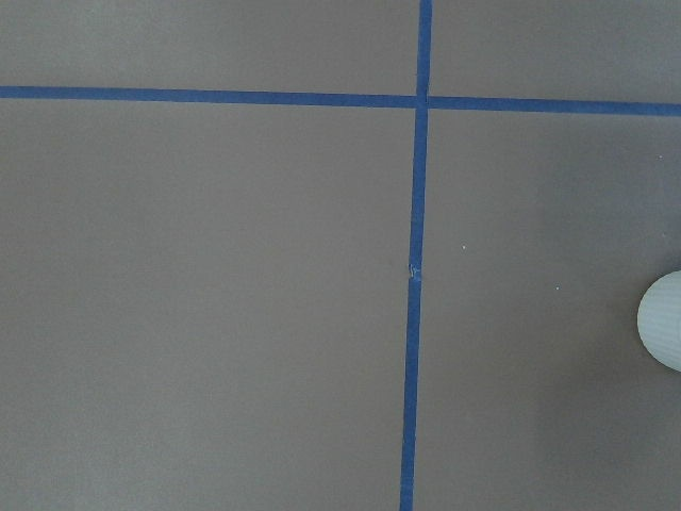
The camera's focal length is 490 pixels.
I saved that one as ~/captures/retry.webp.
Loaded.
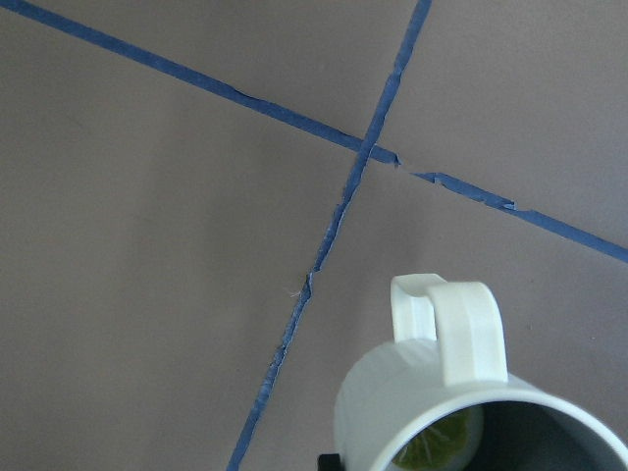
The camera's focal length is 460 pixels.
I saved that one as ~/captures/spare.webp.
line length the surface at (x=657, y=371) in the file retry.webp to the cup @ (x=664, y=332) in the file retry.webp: 4.9 centimeters.
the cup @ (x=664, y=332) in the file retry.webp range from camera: 34.7 centimeters.
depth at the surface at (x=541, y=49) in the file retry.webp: 38.6 centimeters.
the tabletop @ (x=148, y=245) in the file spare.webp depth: 35.7 centimeters.
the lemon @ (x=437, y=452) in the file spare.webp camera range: 20.7 centimeters.
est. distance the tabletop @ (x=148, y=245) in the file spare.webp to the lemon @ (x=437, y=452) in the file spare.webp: 25.5 centimeters.
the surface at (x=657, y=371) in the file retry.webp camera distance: 37.9 centimeters.
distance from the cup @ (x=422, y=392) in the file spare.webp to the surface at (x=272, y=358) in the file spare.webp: 23.9 centimeters.
